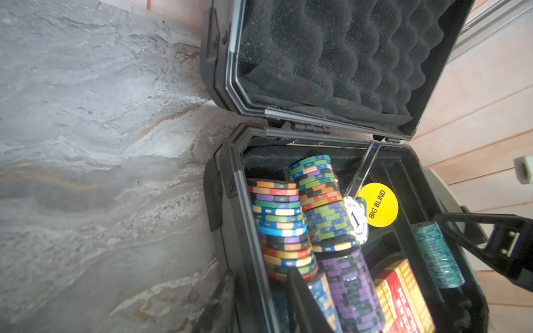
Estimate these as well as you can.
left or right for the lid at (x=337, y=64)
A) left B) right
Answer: B)
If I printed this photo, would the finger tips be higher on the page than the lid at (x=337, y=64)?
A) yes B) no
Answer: B)
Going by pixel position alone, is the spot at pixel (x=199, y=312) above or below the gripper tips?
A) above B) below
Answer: B)
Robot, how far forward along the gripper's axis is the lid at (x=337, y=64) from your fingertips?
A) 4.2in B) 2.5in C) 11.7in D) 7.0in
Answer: A)
